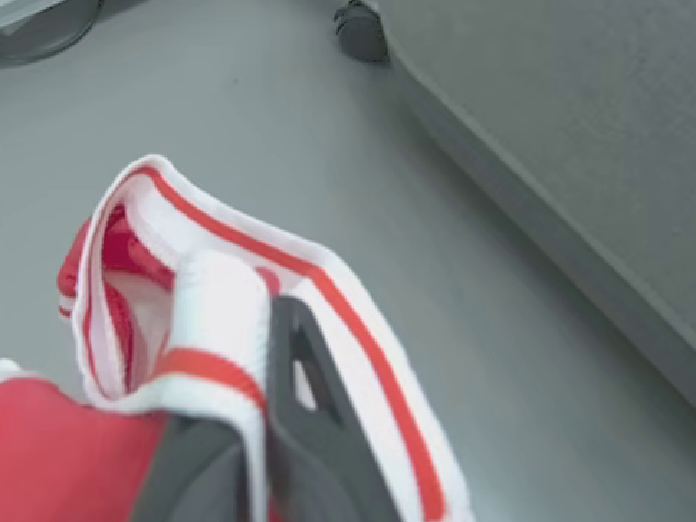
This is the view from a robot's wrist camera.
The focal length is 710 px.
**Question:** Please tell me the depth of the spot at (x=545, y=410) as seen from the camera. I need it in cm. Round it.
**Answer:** Around 54cm.

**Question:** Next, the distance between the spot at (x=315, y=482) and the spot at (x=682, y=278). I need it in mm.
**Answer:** Around 409mm.

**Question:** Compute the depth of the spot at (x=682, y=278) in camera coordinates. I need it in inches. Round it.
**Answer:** Around 17in.

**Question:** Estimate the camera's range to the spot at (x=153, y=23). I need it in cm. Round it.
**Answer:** Around 68cm.

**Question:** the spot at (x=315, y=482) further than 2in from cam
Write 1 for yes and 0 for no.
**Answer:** 1

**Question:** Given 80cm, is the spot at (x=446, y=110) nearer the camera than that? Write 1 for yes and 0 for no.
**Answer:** 1

